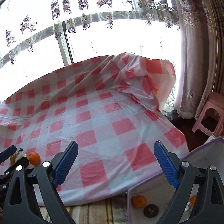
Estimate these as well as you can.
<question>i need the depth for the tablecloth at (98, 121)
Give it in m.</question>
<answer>Roughly 0.343 m.</answer>
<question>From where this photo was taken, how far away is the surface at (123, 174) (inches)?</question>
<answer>Depth: 7.4 in.</answer>
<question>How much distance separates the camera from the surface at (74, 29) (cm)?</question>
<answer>It's 49.7 cm away.</answer>
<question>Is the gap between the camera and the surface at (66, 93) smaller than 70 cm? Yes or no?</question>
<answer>yes</answer>
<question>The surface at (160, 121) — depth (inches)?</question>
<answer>I'd say 11.2 in.</answer>
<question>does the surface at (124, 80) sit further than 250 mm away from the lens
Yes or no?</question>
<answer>yes</answer>
